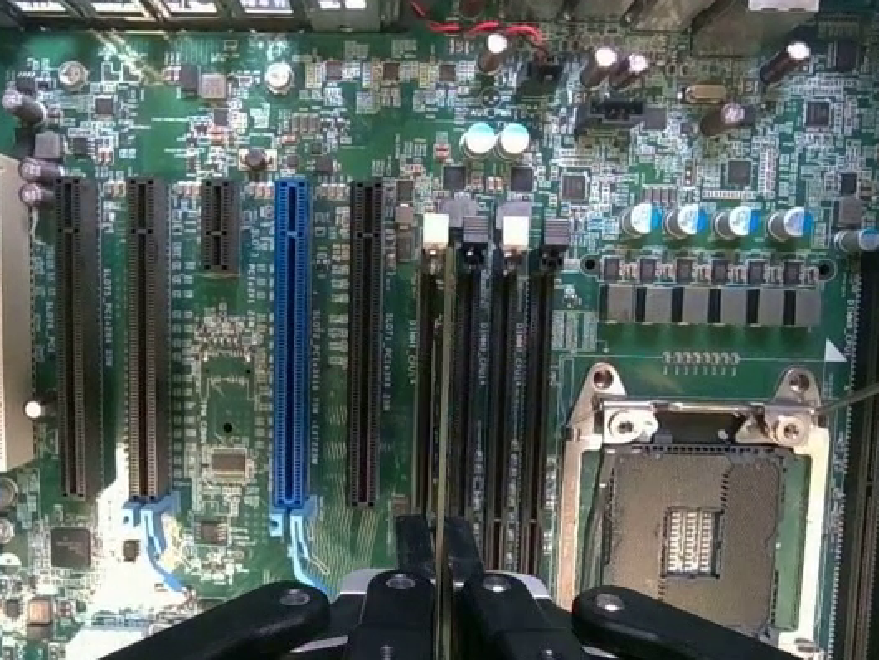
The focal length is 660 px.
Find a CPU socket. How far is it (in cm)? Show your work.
Pixel: (695, 531)
Edge pixels: (559, 507), (825, 515)
Size in pixels = sqrt((825 - 559)^2 + (515 - 507)^2) = 266 px
True size ≈ 7.7 cm
Distance from the camera = focal length * true size / size in pixels = 660 * 7.7 / 266 = 19.1 cm
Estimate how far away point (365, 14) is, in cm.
16.9
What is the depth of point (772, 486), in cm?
18.5
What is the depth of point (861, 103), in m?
0.178
